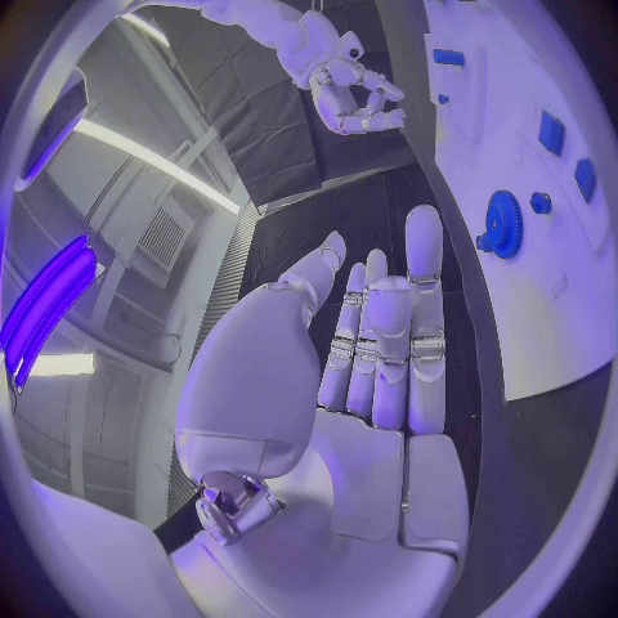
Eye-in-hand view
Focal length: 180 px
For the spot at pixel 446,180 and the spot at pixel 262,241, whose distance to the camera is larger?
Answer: the spot at pixel 262,241
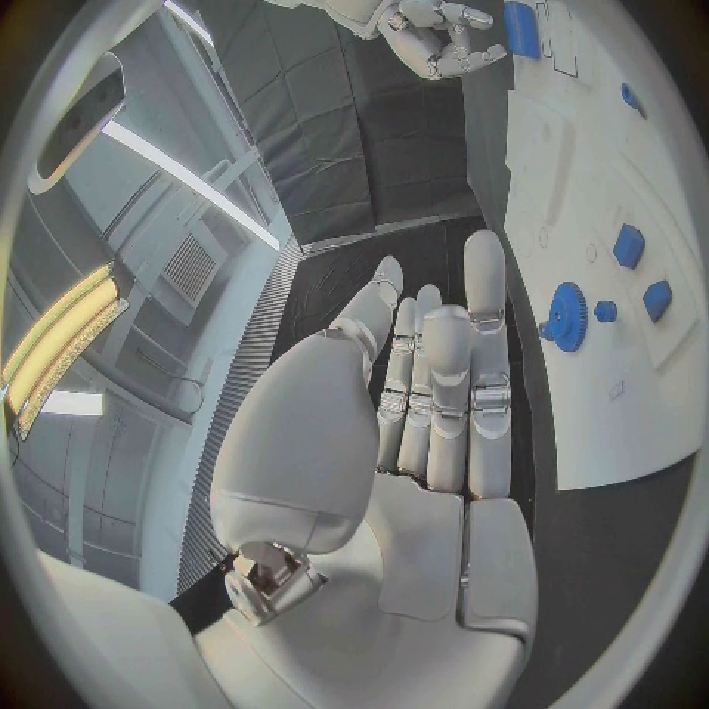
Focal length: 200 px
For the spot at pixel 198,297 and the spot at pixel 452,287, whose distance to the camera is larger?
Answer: the spot at pixel 198,297
